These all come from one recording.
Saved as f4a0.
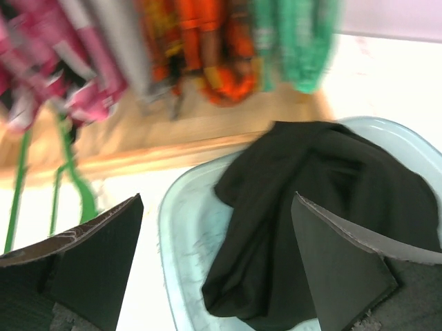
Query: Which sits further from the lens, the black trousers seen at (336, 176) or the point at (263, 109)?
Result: the point at (263, 109)
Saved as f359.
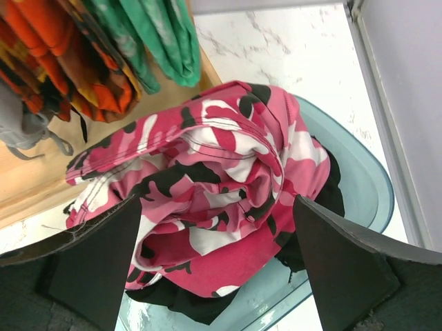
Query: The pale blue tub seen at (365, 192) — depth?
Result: 0.323 meters
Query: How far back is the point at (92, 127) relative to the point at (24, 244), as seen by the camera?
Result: 0.070 meters
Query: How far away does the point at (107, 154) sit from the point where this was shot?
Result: 0.286 meters
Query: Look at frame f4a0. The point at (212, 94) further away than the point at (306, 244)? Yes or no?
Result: yes
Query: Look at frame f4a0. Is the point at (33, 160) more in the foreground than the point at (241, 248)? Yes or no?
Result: no
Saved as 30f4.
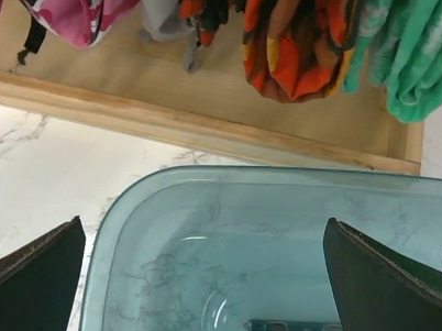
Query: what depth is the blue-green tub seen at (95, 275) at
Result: 0.324 meters
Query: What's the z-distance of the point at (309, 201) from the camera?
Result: 0.444 meters
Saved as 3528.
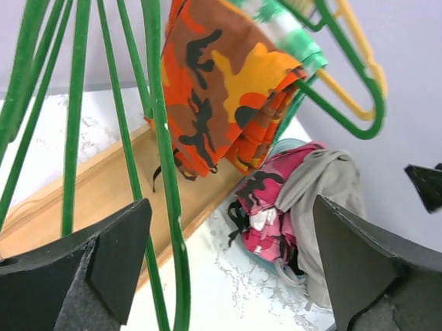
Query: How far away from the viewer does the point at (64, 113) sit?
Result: 0.671 meters
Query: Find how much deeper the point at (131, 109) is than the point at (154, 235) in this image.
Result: 0.151 meters
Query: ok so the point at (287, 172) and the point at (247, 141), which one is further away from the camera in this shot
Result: the point at (287, 172)
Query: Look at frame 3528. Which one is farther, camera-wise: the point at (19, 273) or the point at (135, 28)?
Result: the point at (135, 28)
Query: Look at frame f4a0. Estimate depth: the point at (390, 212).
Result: 0.240 meters
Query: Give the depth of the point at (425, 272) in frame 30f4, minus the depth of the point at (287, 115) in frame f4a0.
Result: -0.379 meters
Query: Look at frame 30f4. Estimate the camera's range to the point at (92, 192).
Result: 0.435 meters
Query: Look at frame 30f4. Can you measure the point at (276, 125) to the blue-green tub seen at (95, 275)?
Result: 0.249 meters
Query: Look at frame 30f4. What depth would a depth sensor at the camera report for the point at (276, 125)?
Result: 0.470 meters
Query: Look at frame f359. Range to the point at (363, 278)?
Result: 0.078 meters
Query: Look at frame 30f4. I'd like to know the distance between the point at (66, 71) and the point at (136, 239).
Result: 0.212 meters
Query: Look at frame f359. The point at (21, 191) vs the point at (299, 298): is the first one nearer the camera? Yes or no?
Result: no
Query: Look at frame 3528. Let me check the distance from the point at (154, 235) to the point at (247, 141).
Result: 0.266 meters
